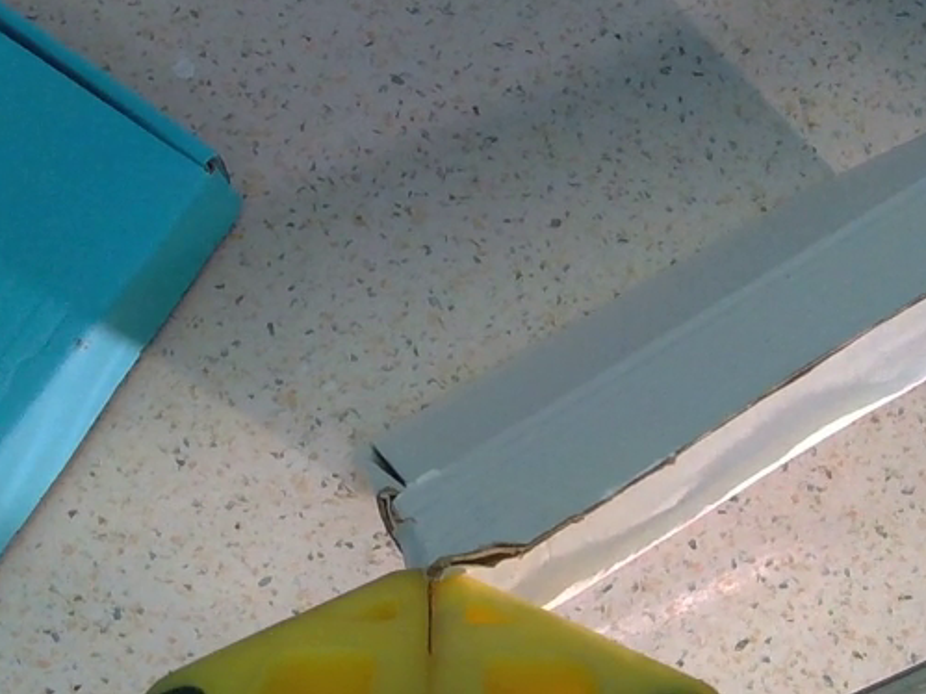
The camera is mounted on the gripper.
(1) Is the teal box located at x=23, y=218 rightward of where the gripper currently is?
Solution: No.
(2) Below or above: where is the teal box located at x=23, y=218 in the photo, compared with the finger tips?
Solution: In the photo, the teal box located at x=23, y=218 is above the finger tips.
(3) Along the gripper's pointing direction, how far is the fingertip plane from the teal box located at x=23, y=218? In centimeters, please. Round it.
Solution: 13 centimeters along the approach axis.
